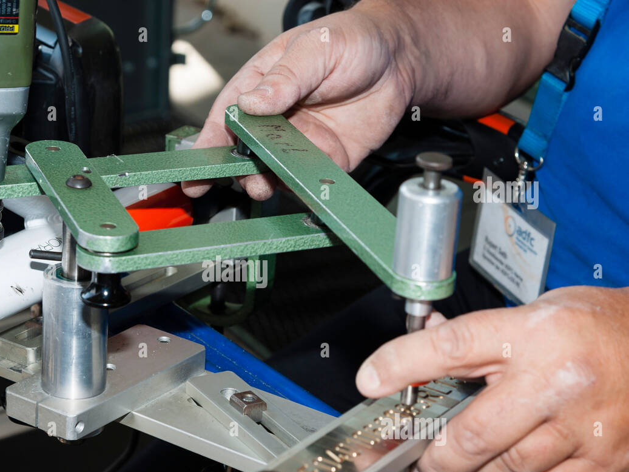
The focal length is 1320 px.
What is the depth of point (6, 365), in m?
0.798
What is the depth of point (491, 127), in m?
1.111
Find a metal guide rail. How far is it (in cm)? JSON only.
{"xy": [344, 463], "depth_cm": 65.2}
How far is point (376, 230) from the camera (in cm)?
67.9
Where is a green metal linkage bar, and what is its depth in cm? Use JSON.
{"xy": [108, 171], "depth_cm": 76.6}
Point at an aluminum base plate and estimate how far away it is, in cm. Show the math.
Pixel: (125, 384)
Opposite edges: (14, 418), (202, 346)
Size in pixels = sqrt((202 - 14)**2 + (418 - 346)**2) = 201 px
Real size ~ 11.7 cm
Depth = focal length * real size / size in pixels = 1320 * 11.7 / 201 = 76.8 cm
